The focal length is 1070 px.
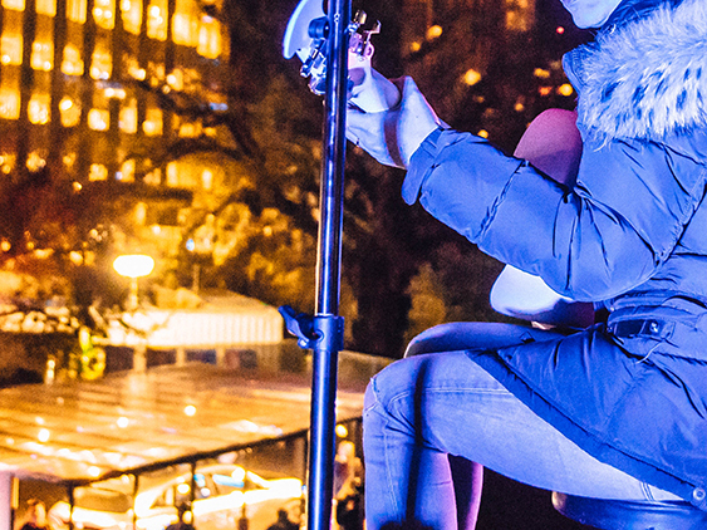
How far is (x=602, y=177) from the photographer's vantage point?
4.24ft

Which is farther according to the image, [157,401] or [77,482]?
[157,401]

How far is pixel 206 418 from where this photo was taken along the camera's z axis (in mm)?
16360

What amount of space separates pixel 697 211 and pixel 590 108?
0.20m

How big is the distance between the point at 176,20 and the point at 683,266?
72.7m

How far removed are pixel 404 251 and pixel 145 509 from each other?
6.36 m

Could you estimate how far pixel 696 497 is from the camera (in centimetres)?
135

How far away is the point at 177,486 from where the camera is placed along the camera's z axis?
1635 cm

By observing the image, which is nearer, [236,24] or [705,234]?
[705,234]

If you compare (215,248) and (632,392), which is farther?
(215,248)

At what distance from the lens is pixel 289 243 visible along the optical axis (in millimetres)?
23474

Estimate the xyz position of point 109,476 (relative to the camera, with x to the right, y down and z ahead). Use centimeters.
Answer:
(-262, 228, 1216)

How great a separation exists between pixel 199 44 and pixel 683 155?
69.7 meters

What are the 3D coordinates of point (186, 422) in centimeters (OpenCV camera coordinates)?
(-239, 226, 1606)

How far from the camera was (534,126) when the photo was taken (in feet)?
5.60

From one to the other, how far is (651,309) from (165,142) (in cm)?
2102

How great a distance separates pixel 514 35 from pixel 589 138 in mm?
19373

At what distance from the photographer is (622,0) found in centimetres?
140

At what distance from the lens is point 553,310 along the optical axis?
5.69 feet

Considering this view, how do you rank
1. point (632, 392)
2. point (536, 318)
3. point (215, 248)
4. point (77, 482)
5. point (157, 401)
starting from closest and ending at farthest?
point (632, 392)
point (536, 318)
point (77, 482)
point (157, 401)
point (215, 248)

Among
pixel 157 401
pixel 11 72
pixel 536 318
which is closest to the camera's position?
pixel 536 318

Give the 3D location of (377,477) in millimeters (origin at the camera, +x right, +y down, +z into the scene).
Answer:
(36, 292, 1509)

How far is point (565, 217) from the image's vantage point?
128 cm
